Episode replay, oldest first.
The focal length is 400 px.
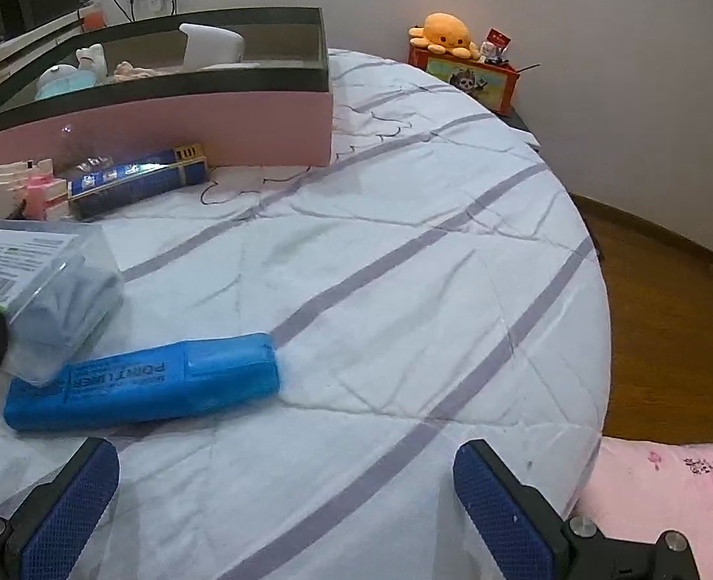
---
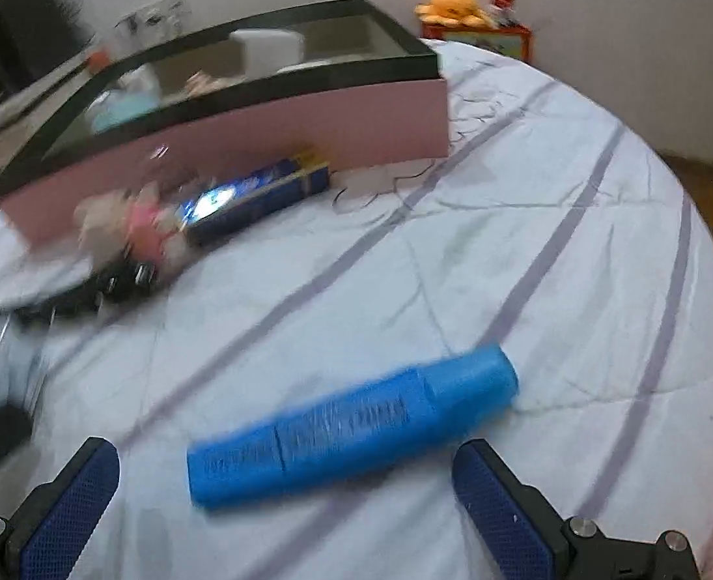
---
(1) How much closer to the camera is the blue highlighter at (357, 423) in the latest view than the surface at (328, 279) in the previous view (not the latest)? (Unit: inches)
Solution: 2.2 inches
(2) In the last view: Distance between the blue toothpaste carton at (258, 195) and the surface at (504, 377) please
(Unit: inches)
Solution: 5.3 inches
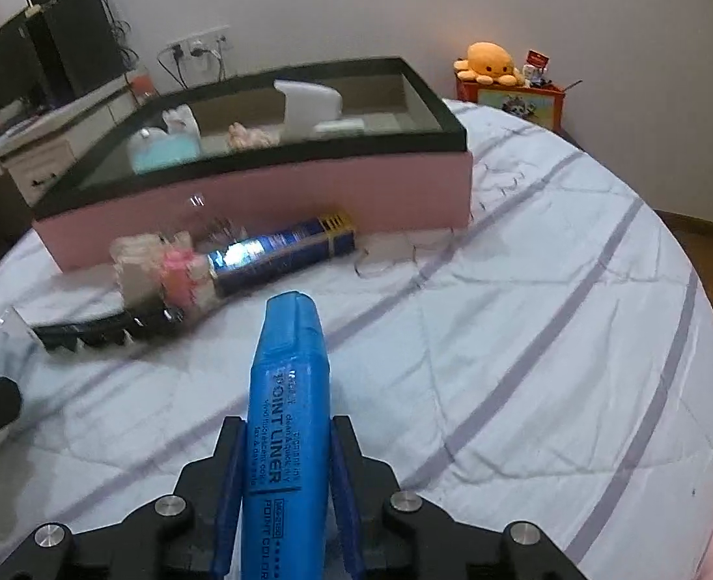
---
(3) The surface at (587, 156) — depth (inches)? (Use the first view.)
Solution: 56.4 inches
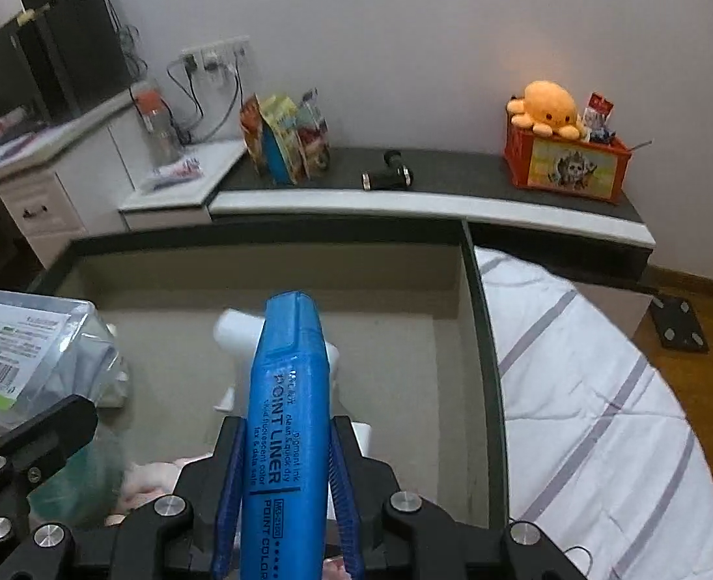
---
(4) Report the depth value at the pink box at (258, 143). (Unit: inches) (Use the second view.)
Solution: 7.7 inches
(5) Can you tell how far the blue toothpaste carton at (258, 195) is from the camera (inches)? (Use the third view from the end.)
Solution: 7.3 inches
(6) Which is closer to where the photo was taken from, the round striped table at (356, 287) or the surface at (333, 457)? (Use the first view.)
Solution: The surface at (333, 457)
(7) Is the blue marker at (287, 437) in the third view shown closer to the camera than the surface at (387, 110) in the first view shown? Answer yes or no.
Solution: Yes
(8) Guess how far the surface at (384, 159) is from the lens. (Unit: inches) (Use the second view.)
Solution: 8.3 inches
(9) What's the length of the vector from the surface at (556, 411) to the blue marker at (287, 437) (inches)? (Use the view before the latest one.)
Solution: 4.0 inches
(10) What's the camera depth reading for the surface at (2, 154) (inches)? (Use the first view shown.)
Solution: 7.0 inches
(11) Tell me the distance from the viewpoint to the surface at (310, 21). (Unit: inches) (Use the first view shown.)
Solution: 13.5 inches
